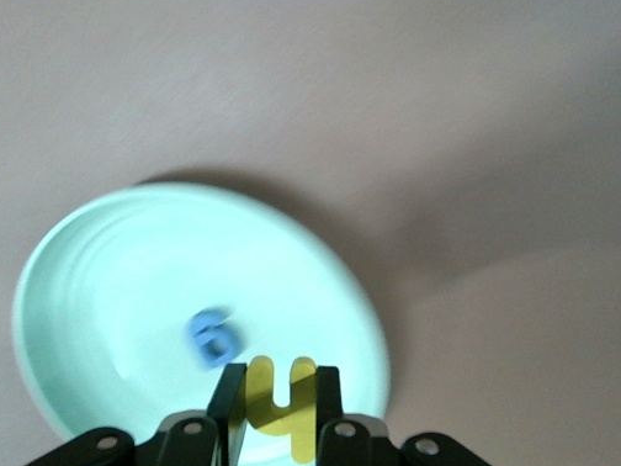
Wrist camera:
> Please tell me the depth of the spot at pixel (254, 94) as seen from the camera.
about 22.0 cm
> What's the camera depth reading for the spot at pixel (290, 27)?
about 20.8 cm
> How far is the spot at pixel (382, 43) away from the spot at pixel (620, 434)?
about 23.9 cm
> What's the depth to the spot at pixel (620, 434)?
about 25.6 cm
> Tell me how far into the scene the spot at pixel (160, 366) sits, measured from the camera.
about 28.1 cm
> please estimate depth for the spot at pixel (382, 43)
about 20.5 cm
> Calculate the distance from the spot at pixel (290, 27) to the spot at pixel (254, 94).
about 3.3 cm
